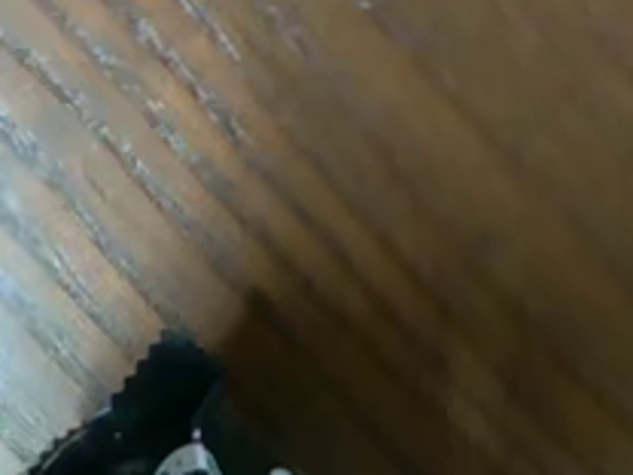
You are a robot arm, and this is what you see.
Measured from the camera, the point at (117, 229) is 11 centimetres away.
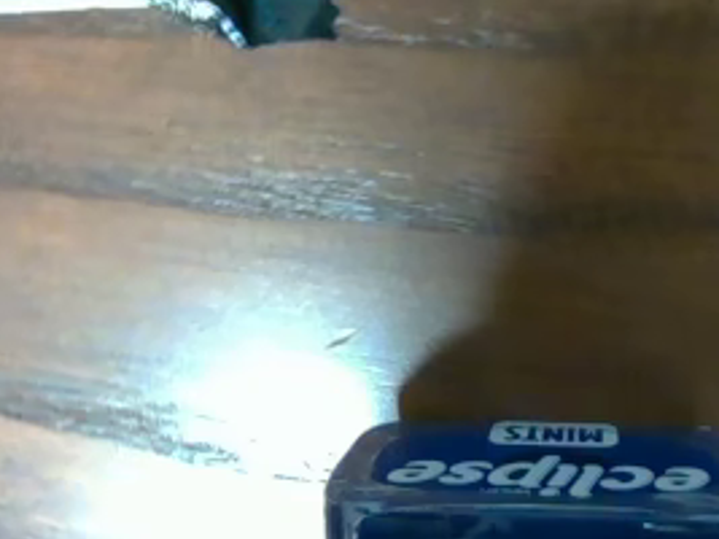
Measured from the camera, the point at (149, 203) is 10 centimetres away.
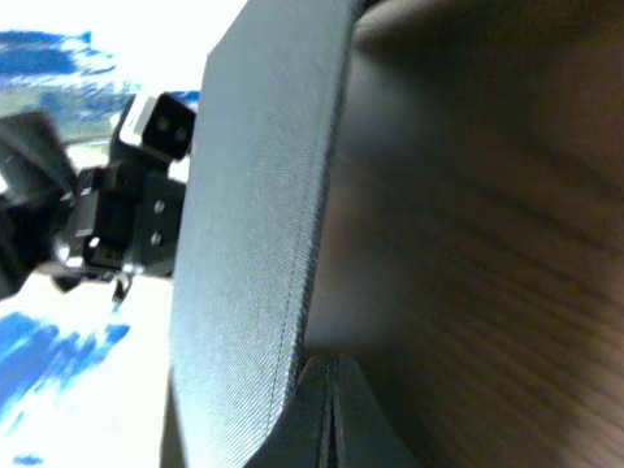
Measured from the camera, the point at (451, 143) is 16 centimetres away.
